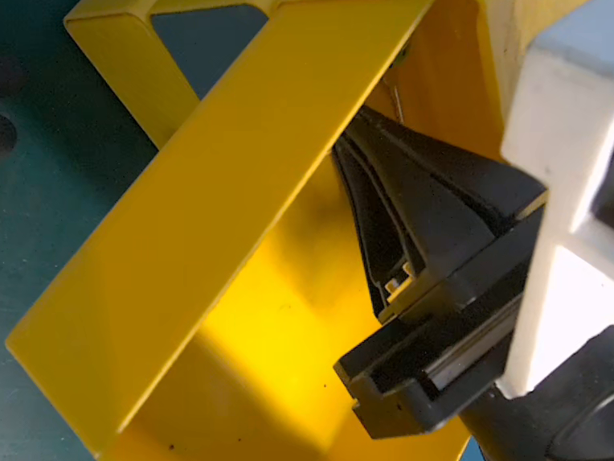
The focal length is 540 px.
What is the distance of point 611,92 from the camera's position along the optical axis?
3.26 inches

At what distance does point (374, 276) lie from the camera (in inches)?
7.47

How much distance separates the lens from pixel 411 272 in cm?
16.7

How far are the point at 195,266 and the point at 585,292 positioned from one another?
86 mm

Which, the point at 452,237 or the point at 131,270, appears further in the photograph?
the point at 452,237

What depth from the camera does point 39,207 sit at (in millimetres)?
278

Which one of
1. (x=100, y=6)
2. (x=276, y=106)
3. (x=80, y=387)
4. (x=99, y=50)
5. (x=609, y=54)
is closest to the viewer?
(x=609, y=54)

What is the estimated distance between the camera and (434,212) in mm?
162

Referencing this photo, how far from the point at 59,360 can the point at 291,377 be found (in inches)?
6.41

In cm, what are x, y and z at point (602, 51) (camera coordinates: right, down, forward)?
(4.3, -2.5, 8.4)

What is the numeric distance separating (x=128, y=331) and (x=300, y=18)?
0.098 metres

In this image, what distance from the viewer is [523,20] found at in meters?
0.163

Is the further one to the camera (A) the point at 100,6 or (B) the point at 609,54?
(A) the point at 100,6

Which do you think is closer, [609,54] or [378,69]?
[609,54]

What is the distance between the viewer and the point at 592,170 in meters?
0.091

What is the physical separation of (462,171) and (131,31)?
0.150m

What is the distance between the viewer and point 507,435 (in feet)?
0.521

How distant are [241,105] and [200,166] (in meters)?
0.021

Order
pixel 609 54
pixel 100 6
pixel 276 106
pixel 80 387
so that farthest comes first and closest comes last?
pixel 100 6 > pixel 276 106 > pixel 80 387 > pixel 609 54

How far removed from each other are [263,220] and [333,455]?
0.213 m

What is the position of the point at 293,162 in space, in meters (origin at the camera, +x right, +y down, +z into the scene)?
(-0.004, -0.015, 0.130)

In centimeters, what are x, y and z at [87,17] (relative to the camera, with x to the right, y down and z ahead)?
(-10.5, -9.4, 24.3)

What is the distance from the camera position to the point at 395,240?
0.187m
